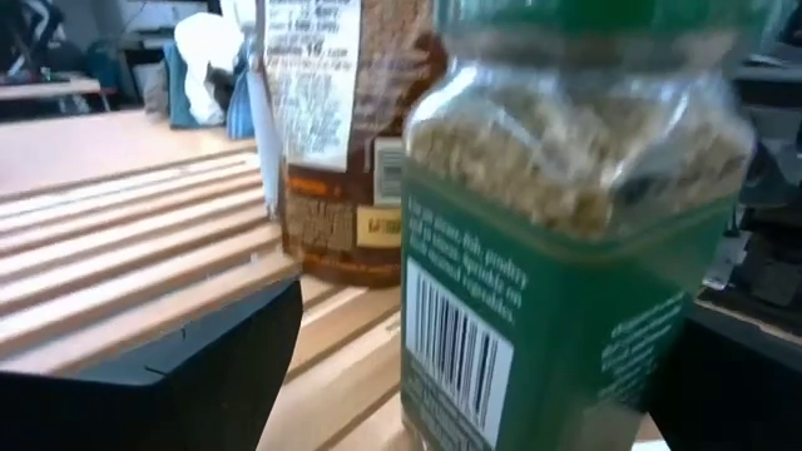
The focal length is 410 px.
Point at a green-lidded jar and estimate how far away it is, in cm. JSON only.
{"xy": [580, 137], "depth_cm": 5.2}
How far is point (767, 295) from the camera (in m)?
0.395
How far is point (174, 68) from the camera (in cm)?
123.3
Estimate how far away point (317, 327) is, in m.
0.145
